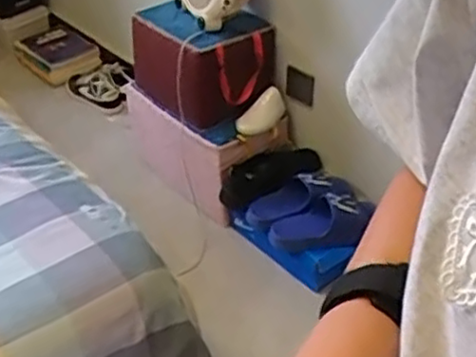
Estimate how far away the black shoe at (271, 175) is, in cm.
161.6
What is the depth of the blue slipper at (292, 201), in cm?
156.8
